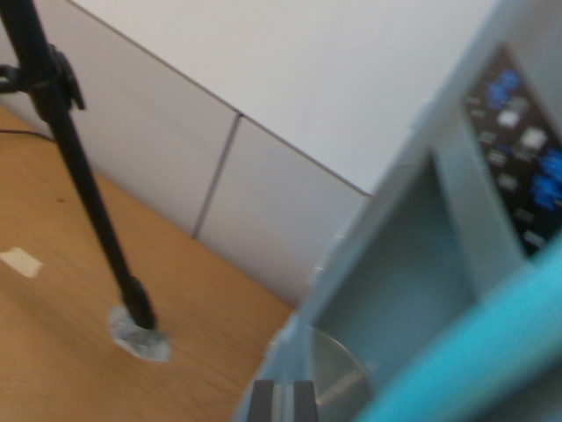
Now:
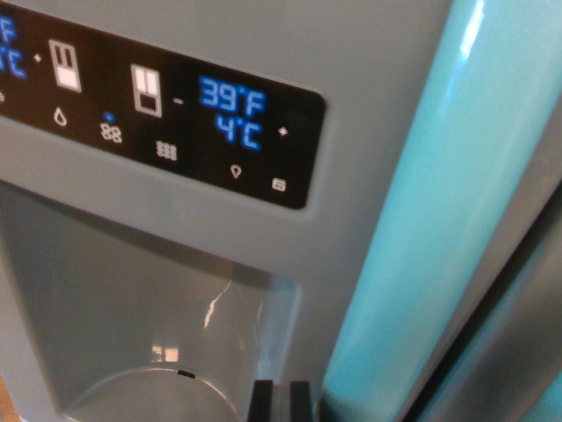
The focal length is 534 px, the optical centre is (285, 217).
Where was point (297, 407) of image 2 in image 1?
on the gripper
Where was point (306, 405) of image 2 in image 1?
on the gripper
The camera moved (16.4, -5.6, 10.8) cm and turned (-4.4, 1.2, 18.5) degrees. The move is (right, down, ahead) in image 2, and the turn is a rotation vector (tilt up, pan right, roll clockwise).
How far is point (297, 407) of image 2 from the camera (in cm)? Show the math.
Same point in image 1: it moves with the camera, so can't triangulate
Depth by eye ≈ 12.6 cm
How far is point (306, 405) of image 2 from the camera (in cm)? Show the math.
Same point in image 1: it moves with the camera, so can't triangulate
Depth by eye ≈ 12.8 cm
